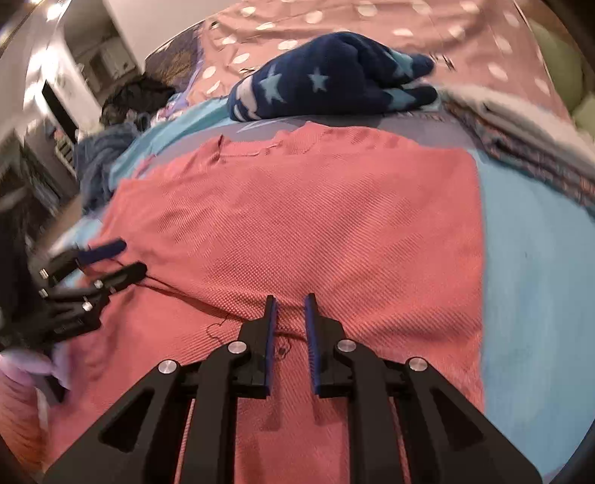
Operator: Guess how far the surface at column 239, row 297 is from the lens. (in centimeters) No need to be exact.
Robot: Approximately 13 centimeters.
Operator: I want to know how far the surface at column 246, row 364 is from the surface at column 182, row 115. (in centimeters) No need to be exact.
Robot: Around 75 centimeters, point to point.
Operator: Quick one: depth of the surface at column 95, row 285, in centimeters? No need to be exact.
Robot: I'd estimate 12 centimeters.
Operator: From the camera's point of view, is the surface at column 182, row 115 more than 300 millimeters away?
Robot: Yes
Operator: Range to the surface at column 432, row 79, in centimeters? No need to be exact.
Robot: The camera is 40 centimeters from the surface at column 432, row 79.
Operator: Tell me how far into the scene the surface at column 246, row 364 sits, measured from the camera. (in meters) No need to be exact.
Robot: Close to 0.07 meters.
